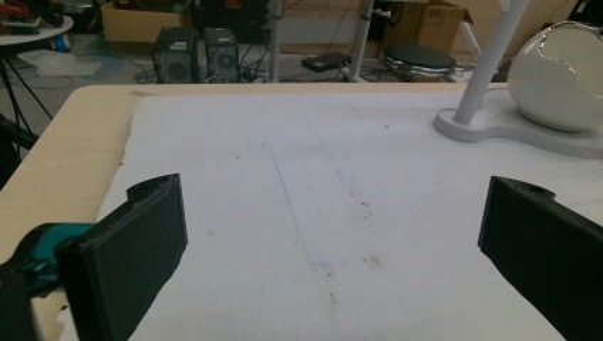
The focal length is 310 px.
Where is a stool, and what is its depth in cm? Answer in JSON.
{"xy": [411, 60], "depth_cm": 124.8}
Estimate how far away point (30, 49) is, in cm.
209.8
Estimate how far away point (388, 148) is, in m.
0.33
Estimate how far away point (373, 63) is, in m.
2.54
